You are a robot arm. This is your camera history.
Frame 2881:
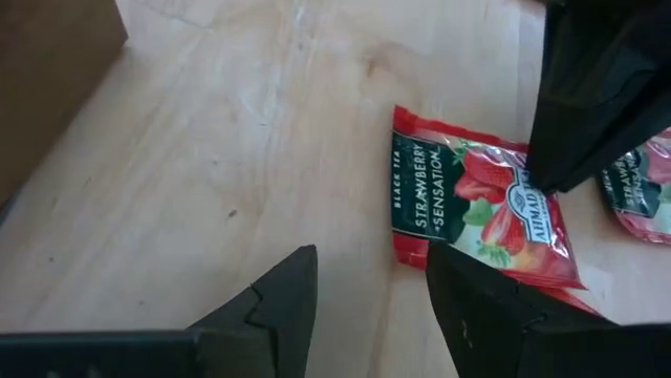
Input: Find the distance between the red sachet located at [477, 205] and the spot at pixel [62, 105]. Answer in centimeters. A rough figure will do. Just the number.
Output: 14
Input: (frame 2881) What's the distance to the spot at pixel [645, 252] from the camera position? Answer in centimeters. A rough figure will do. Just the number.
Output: 15
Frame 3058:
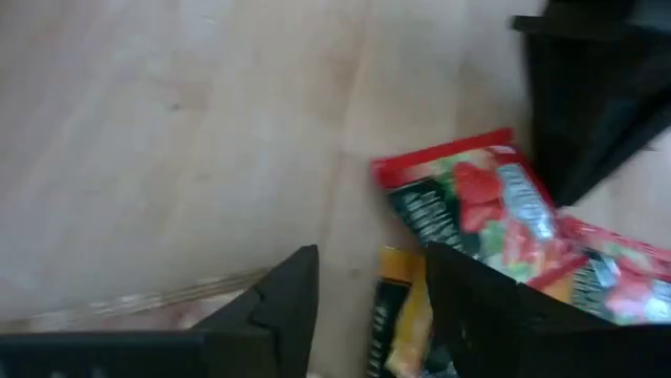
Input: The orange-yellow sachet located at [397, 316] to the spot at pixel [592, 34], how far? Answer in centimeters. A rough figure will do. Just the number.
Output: 11
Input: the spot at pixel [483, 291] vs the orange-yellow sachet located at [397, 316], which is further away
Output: orange-yellow sachet located at [397, 316]
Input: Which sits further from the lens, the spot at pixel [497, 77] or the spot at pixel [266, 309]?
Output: spot at pixel [497, 77]
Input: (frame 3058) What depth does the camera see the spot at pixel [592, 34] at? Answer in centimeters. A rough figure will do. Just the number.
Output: 11
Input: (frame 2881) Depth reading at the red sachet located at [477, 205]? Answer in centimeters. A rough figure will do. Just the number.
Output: 13
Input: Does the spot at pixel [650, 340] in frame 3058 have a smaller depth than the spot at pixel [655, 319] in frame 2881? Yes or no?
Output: yes
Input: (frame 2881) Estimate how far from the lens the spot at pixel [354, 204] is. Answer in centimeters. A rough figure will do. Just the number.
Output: 12
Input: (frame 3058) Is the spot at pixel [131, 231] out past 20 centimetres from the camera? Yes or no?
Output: no
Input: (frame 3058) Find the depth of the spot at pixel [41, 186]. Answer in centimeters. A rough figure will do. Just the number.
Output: 9
